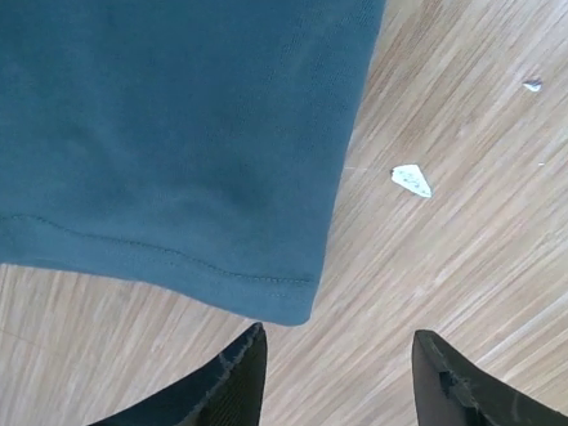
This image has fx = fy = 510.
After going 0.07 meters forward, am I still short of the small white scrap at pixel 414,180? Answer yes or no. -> No
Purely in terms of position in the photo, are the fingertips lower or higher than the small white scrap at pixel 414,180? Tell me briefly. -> The fingertips are lower in the photo.
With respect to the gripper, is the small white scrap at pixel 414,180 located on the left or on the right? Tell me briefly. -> My answer: right.
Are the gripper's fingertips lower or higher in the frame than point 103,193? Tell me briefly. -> The gripper's fingertips are lower in the frame.
